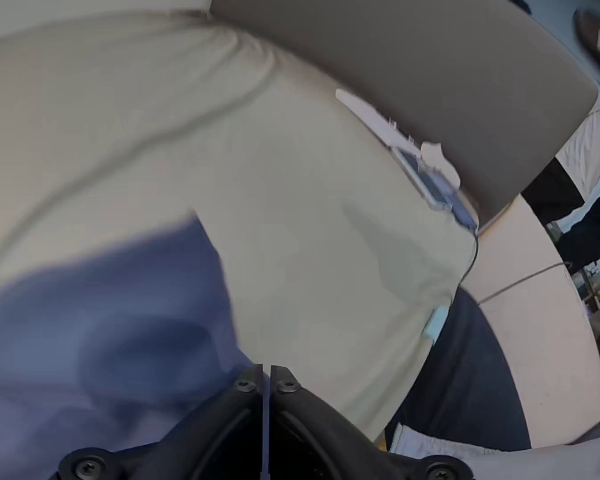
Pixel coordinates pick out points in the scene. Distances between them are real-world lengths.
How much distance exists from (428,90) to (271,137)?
1.610 ft

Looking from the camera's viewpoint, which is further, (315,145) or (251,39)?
(251,39)

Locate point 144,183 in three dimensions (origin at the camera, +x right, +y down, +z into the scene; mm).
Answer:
(-132, -51, 189)

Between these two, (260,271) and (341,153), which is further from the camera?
(341,153)

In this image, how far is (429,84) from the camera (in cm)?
51.7

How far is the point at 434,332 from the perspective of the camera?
0.246m

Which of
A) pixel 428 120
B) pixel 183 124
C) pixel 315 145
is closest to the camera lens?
pixel 183 124

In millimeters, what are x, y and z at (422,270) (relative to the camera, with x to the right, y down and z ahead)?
(154, 36, 296)

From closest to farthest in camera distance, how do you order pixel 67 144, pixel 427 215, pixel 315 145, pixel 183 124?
pixel 67 144 → pixel 183 124 → pixel 315 145 → pixel 427 215

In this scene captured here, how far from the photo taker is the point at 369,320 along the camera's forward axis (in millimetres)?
215

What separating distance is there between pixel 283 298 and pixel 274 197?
10.5 cm

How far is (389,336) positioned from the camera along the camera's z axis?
0.709 ft

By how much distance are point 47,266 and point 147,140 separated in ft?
0.526

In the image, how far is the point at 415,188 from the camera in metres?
0.432

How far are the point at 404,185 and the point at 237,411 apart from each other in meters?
0.427

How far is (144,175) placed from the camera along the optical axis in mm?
193

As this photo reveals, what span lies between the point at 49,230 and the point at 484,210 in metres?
0.780

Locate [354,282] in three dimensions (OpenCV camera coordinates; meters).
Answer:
(0.051, 0.039, 0.230)

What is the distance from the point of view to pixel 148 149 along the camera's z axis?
0.694ft

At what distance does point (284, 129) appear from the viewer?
0.340 m

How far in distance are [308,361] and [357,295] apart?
0.262ft

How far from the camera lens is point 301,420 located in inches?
2.54

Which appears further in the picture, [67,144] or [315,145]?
[315,145]
